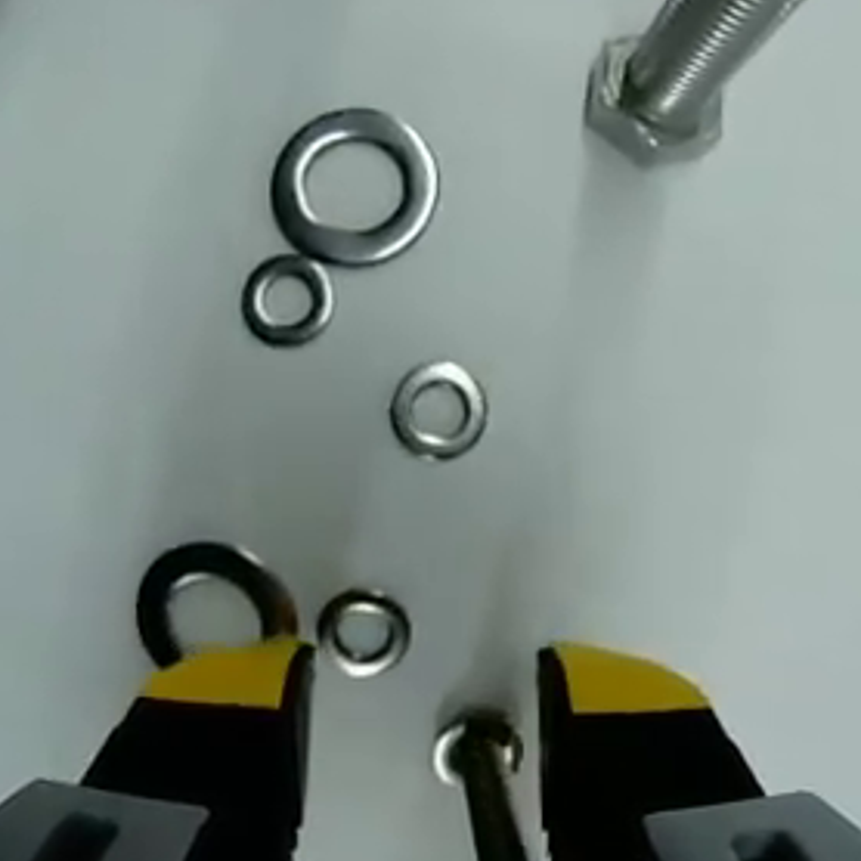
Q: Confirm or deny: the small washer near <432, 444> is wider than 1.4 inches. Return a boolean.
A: false
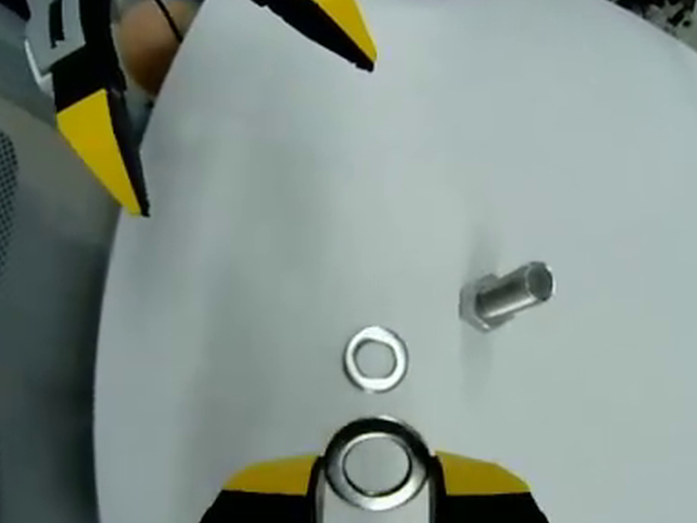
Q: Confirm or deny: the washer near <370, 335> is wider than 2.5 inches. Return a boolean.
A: false
